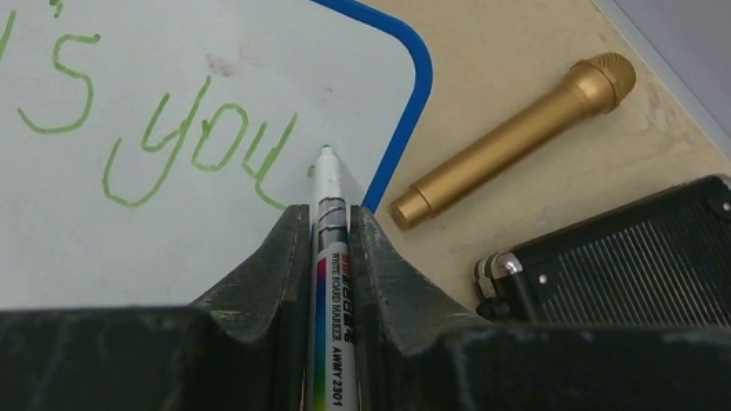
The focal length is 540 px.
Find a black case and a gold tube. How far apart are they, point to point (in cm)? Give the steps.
Black case: pixel (657, 255), depth ≈ 37.2 cm
Gold tube: pixel (512, 146), depth ≈ 41.8 cm
Difference across the image ≈ 11.5 cm
Depth difference = 41.8 − 37.2 = 4.6 cm
Total distance = √(difference across the image² + depth difference²) = √(11.5² + 4.6²) = 12.4 cm
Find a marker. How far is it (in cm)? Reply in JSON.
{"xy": [326, 178], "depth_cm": 16.5}
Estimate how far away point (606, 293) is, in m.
0.36
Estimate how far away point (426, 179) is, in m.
0.41
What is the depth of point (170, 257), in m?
0.20
